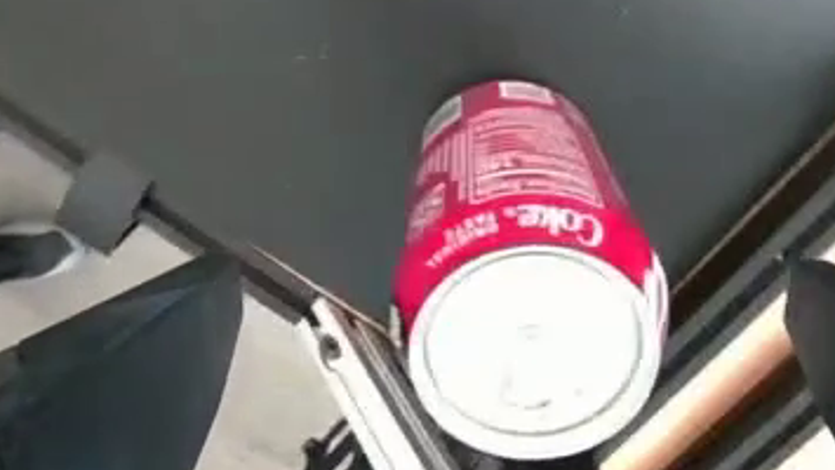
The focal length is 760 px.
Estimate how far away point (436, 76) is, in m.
0.276
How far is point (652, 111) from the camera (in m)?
0.276
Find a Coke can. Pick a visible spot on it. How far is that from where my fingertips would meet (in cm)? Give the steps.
Where the fingertips would meet: pixel (515, 279), depth ≈ 10.9 cm
Coke can: pixel (528, 273), depth ≈ 16.4 cm
Ahead = object depth - fingertip depth = 16.4 - 10.9 = 5.5 cm
Right of the fingertips ≈ 0.8 cm
Down from the fingertips ≈ 0.8 cm
Straight-line distance = √(ahead² + right² + down²) = √(5.5² + 0.8² + 0.8²) = 5.6 cm
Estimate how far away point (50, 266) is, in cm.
124.5
